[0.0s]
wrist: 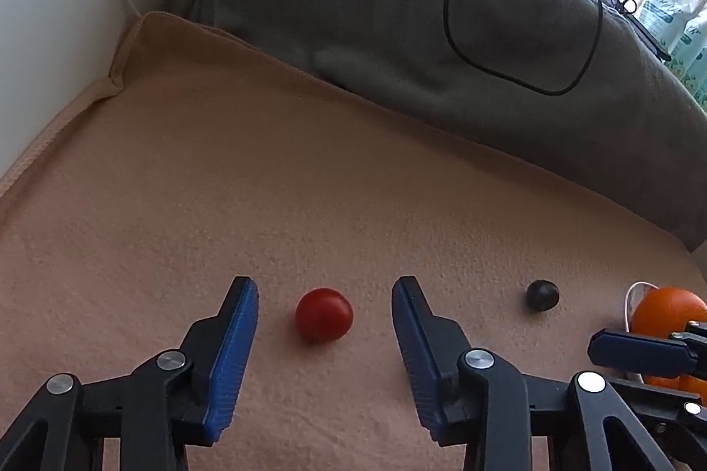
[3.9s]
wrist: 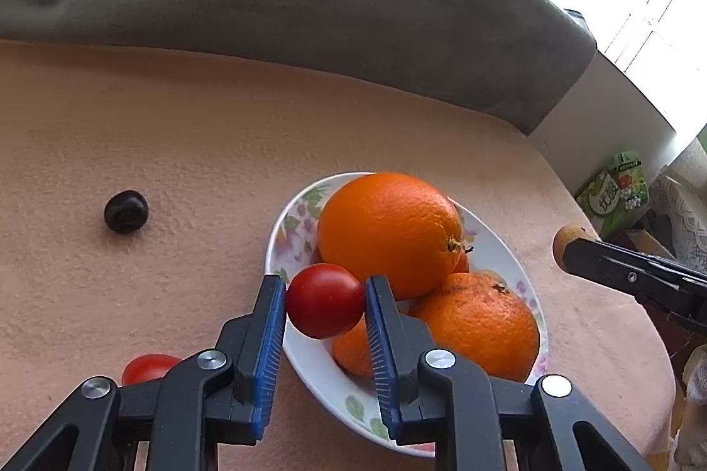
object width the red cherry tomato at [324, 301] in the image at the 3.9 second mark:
1.0 inches
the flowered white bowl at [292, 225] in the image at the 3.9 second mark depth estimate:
7.8 inches
